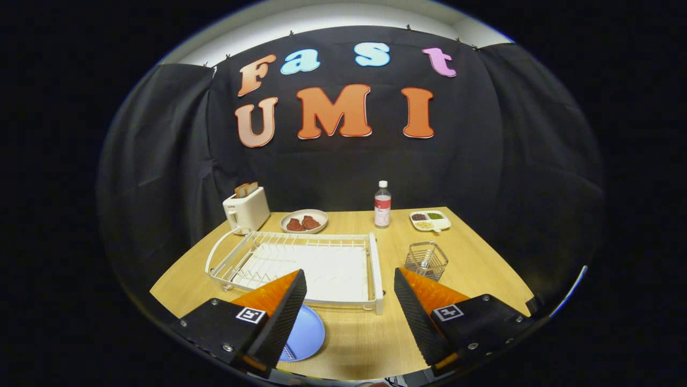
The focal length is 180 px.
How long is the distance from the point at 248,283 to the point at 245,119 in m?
0.884

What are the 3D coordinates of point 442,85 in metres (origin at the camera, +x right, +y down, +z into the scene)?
(0.465, -0.653, 0.591)

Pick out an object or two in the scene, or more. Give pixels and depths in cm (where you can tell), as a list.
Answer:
- small wire basket (426,260)
- plastic bottle (382,205): 59.8 cm
- divided white dish (430,220): 63.3 cm
- light blue plate (307,333)
- wooden table (483,274): 31.4 cm
- white wire dish rack (300,263)

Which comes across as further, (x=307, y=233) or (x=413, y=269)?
(x=307, y=233)

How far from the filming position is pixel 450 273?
14.03 inches

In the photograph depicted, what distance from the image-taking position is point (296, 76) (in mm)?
630

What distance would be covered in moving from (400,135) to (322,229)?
577mm

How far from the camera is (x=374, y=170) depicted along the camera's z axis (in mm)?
798

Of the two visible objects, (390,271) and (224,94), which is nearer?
(390,271)

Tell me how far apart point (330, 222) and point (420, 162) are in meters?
0.520

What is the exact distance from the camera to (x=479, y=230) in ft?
2.742

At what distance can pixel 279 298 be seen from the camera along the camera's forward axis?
9.1cm

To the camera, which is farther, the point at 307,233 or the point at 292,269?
the point at 307,233

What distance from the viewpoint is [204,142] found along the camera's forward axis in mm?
683

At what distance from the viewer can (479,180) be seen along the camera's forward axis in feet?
2.444

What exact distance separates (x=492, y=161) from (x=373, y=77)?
2.578ft

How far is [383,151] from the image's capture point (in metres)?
0.760

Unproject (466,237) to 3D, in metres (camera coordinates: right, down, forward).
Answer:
(0.420, 0.152, 0.511)
